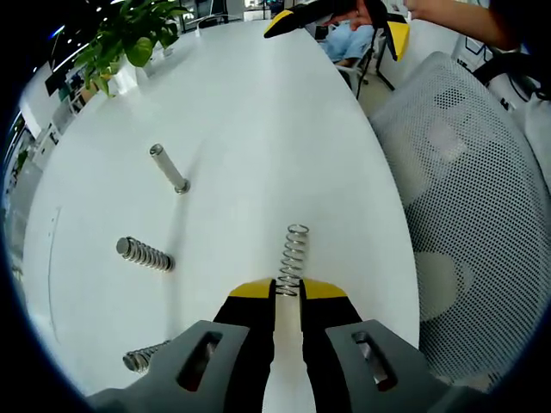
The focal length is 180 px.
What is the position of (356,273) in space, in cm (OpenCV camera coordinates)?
(5.9, 5.8, 13.1)

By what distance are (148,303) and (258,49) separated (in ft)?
1.93

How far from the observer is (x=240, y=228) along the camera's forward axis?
0.15 m

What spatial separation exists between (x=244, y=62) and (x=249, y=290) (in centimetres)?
43.7

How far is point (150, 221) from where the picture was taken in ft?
0.47

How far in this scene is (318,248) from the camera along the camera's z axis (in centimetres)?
14.1

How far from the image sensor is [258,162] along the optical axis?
0.18 metres

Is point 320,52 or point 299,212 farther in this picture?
point 320,52

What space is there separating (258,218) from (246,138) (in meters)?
0.10

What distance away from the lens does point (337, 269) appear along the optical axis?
0.436 ft

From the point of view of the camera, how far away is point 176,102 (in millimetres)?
241

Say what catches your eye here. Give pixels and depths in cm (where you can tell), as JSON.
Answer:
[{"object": "bare pin", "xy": [170, 169], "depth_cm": 13.1}, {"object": "spring", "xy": [292, 256], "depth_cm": 13.7}, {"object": "mesh chair", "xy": [464, 190]}, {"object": "sprung pin", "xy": [145, 253], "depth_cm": 9.4}]

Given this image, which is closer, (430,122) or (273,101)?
(430,122)

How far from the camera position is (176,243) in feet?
0.45

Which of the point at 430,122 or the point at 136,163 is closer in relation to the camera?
the point at 430,122

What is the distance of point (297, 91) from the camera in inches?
9.77

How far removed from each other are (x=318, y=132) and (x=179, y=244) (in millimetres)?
190

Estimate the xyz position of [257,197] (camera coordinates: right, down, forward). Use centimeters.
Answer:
(-2.2, -0.4, 16.0)
